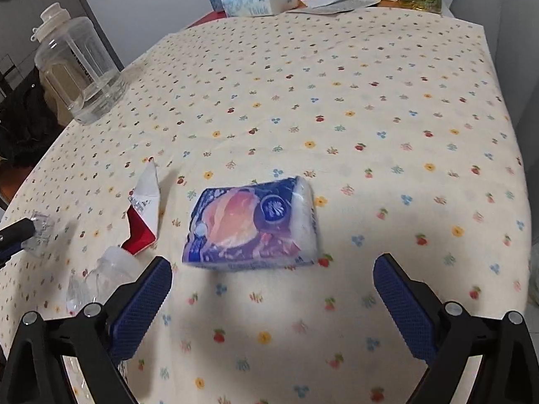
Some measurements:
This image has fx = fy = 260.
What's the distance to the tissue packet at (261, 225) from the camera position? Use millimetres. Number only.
134
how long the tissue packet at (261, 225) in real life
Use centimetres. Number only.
7.3
